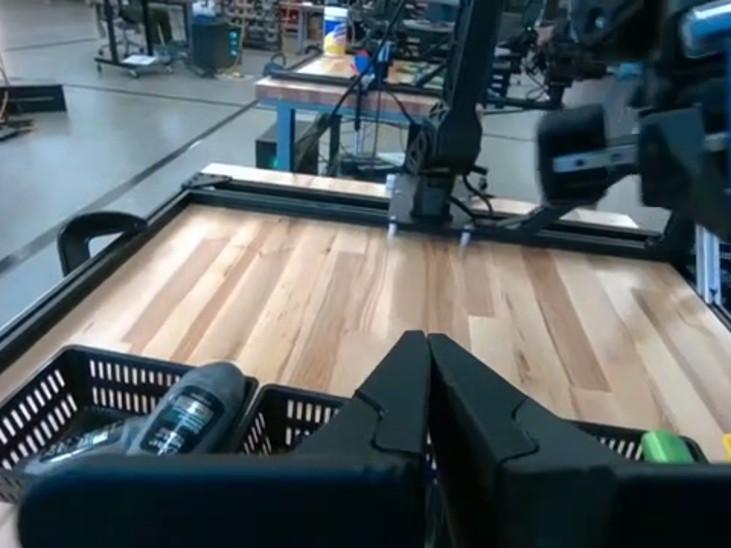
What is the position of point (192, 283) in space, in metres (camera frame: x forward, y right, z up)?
(0.583, -0.202, -0.012)

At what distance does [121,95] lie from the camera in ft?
16.085

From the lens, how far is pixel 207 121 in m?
4.442

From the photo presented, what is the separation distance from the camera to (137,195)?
297.0 cm

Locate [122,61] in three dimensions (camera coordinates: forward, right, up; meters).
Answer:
(5.280, -2.567, 2.246)

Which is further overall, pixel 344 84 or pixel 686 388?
pixel 344 84

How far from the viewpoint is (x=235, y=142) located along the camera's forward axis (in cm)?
399.1

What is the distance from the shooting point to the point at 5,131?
144.58 inches

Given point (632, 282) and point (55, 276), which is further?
point (55, 276)

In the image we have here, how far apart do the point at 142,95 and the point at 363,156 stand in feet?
10.525

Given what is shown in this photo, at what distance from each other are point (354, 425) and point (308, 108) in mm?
1856

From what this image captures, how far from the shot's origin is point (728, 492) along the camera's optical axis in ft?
0.111

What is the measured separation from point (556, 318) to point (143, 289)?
1.573ft

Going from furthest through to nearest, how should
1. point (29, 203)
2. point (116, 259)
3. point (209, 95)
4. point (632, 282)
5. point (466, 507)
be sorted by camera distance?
1. point (209, 95)
2. point (29, 203)
3. point (632, 282)
4. point (116, 259)
5. point (466, 507)

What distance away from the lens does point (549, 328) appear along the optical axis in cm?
56.2

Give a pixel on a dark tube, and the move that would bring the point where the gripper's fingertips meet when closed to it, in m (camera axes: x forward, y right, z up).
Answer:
(194, 410), offset (0.203, -0.121, -0.066)

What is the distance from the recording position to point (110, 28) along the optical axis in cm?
531.8

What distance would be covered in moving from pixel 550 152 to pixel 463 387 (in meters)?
0.253
